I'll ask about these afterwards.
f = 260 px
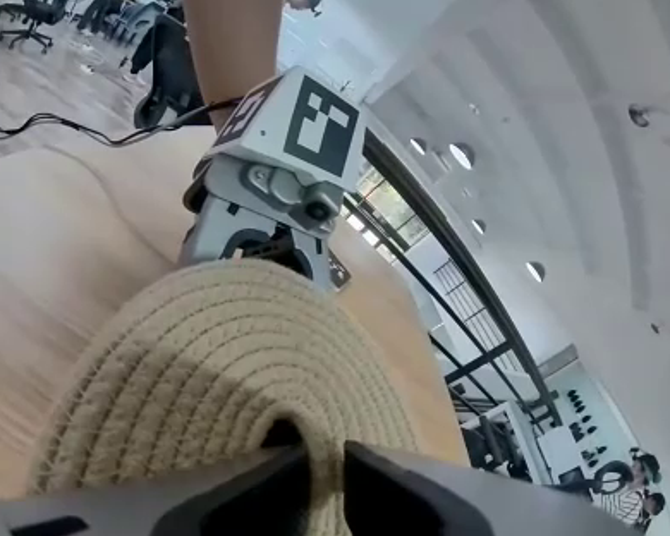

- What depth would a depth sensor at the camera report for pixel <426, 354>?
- 1.9 feet
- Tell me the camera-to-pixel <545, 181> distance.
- 13.7 feet
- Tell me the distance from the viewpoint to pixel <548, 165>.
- 12.6 feet
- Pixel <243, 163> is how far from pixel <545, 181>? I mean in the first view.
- 19.4 feet
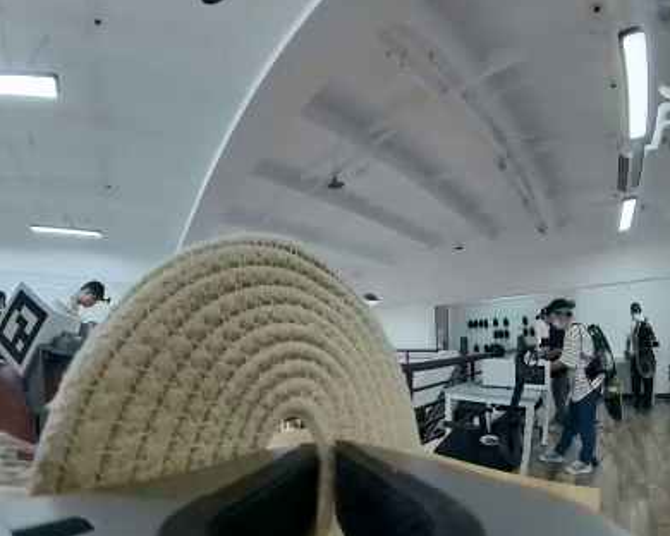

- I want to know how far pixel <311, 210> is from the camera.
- 15.9 feet
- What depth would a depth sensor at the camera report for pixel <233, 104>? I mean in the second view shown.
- 8.2 feet
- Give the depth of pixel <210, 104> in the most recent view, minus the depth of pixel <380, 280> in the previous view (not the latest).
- 5.7 feet
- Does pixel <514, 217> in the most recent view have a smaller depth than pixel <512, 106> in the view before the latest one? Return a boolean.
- false
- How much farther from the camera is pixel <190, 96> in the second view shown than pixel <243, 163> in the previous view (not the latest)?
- 7.1 feet
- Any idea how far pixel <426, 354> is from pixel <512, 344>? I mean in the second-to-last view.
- 3.7 feet
